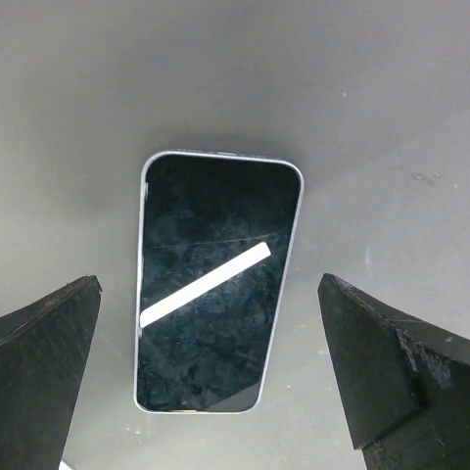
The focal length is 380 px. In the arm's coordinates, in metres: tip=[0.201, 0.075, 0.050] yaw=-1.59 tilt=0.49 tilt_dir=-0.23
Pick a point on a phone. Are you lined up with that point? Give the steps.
Phone: pixel (220, 211)
Spot straight below the gripper: (200, 249)
Offset right in the picture ≈ 0.010 m
Offset up in the picture ≈ 0.019 m
Picture right, in the arm's axes = (cos(yaw), sin(yaw)) = (cos(-1.59), sin(-1.59)) = (-0.019, -1.000)
Picture up, in the arm's axes = (-sin(yaw), cos(yaw)) = (1.000, -0.019)
Move = offset right × picture right + offset up × picture up = 0.010 × (-0.019, -1.000) + 0.019 × (1.000, -0.019) = (0.019, -0.010) m
Goal = tip + move = (0.201, 0.075) + (0.019, -0.010) = (0.220, 0.065) m
Length of the move = √(0.019² + (-0.010)²) = 0.021 m
Lined up (within 0.02 m)? 0.021 ≥ 0.02, so no
